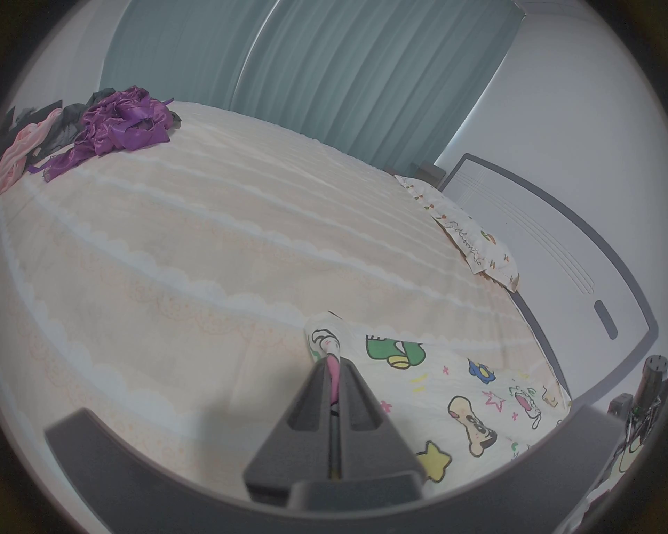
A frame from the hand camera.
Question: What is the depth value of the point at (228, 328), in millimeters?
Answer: 98 mm.

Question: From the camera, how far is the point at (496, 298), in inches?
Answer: 15 in.

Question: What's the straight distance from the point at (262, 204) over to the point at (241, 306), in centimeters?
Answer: 14 cm.

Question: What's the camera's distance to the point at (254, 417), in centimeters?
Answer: 7 cm.

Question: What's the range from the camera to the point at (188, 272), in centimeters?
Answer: 11 cm.

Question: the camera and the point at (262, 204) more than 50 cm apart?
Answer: No.

